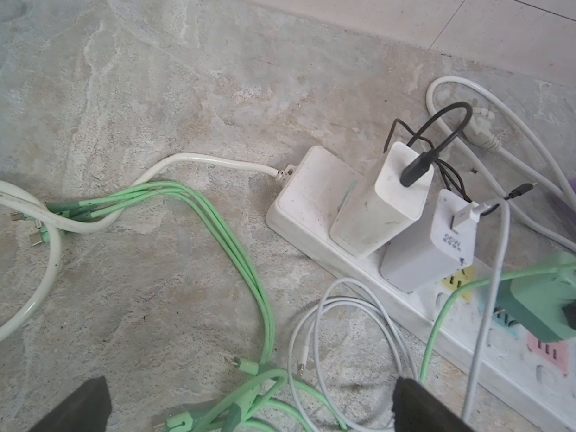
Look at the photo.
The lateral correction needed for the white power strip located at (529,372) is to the right.
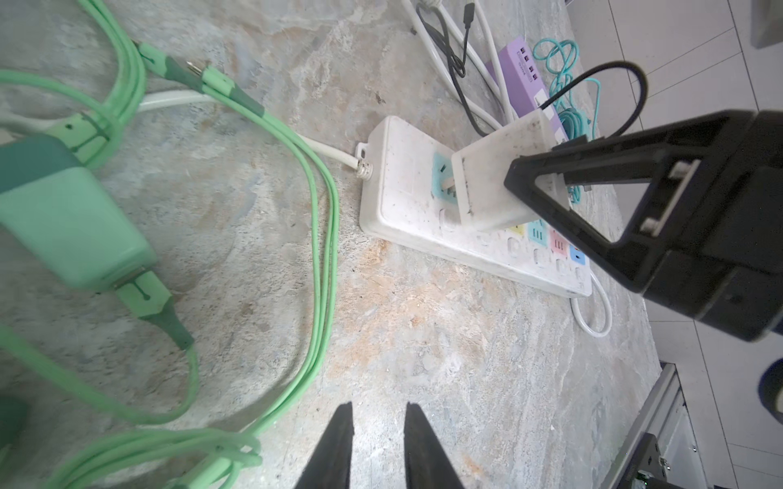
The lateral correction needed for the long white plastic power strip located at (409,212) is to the right.
